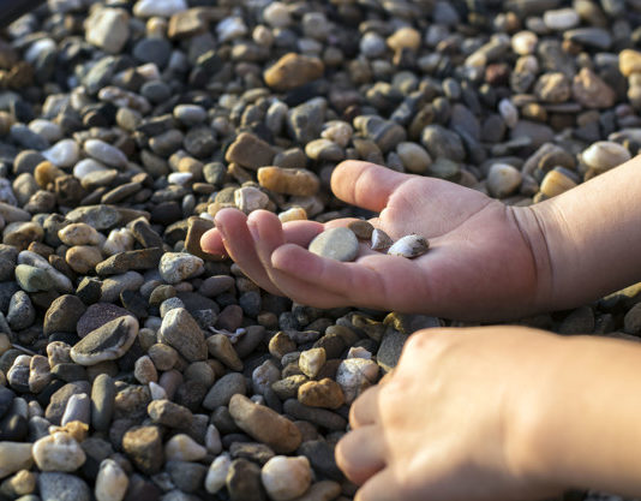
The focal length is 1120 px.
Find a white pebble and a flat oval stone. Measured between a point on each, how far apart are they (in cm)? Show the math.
White pebble: pixel (58, 453), depth ~ 32.0 cm
Flat oval stone: pixel (106, 341), depth ~ 35.6 cm
Offset in the image plane ~ 3.0 cm
Depth offset = 35.6 - 32.0 = 3.6 cm
Straight-line distance = sqrt(offset in the image plane**2 + depth offset**2) = sqrt(3.0**2 + 3.6**2) = 4.7 cm
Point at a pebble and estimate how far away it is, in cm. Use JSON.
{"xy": [264, 424], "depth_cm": 33.5}
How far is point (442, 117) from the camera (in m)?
0.485
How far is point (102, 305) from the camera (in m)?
0.375
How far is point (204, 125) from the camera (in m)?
0.474
